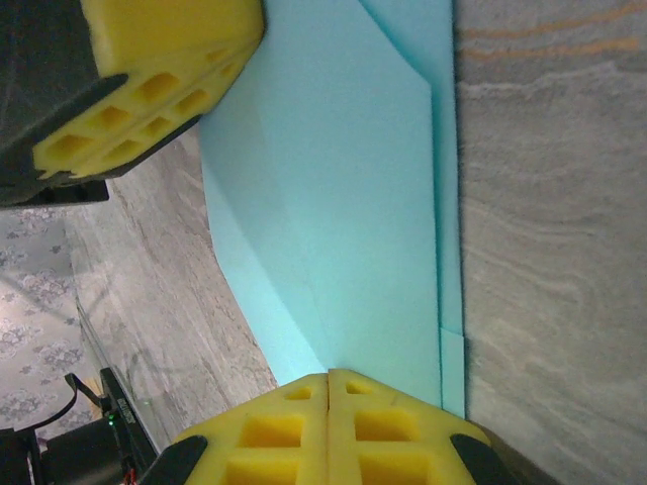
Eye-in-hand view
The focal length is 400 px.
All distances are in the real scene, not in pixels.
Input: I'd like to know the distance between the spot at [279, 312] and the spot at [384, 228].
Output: 2.0 in
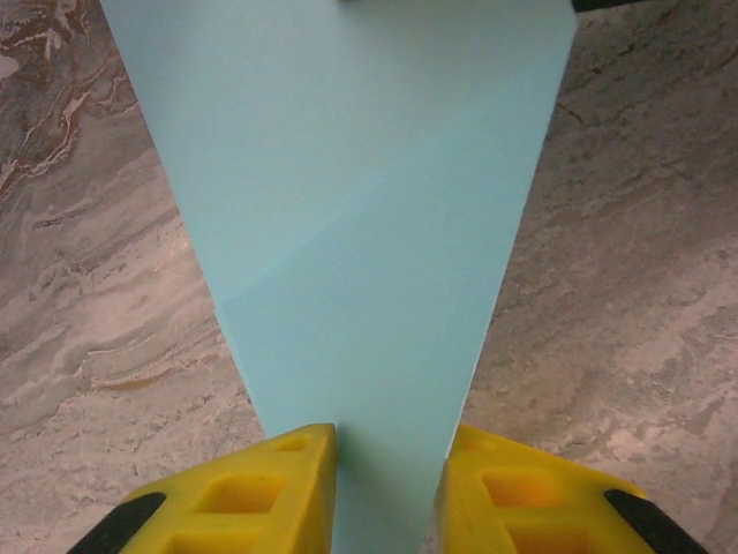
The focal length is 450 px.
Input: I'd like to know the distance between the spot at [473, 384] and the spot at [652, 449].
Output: 1.6 in
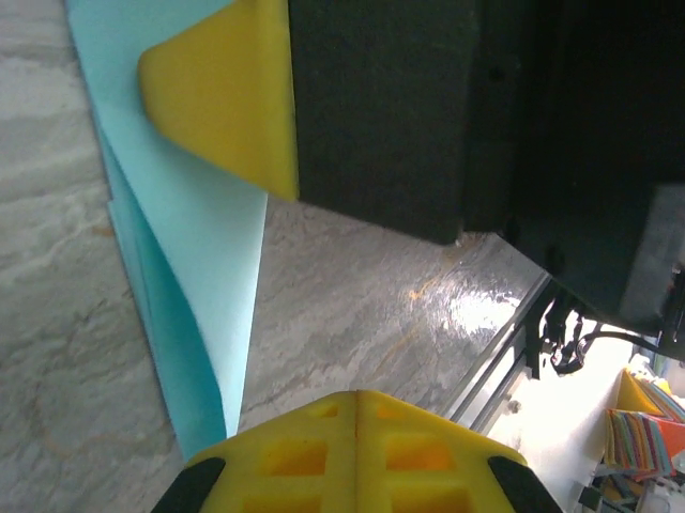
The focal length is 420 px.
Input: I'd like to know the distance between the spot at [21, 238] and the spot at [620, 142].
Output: 4.3 in
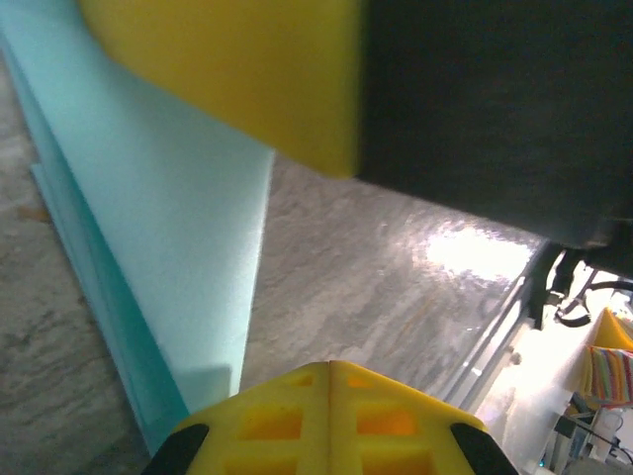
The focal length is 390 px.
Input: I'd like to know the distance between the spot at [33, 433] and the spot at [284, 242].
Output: 2.3 in
